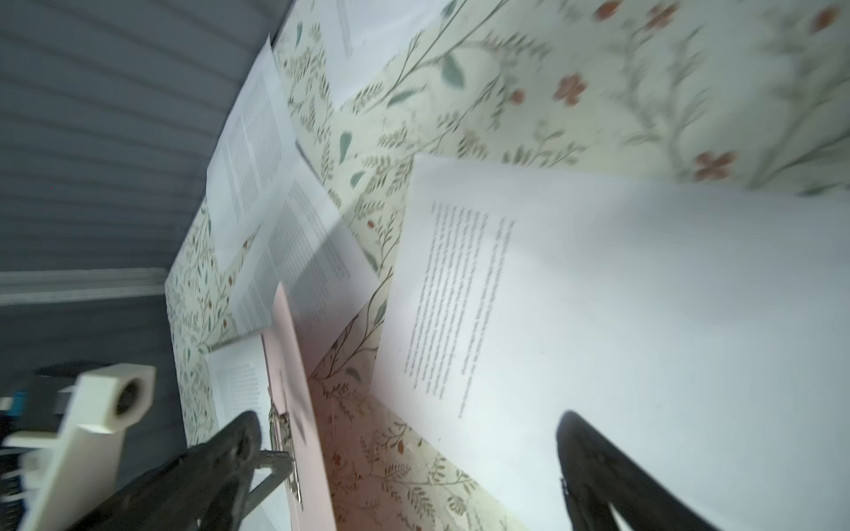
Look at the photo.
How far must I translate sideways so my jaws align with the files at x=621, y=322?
Right 11.6 cm

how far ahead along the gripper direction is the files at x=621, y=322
Around 6.6 cm

